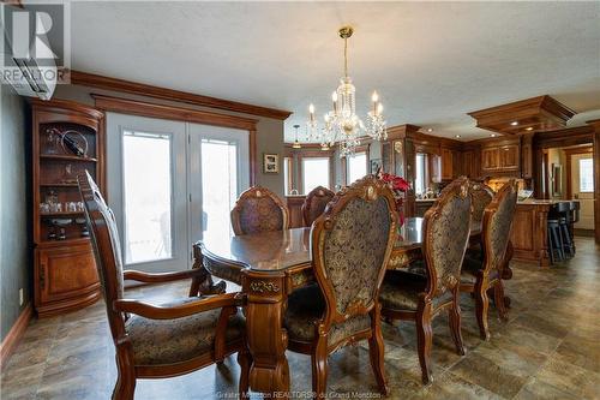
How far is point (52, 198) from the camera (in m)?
2.986
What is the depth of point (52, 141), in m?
2.959
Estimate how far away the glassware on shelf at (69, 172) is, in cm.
310.5
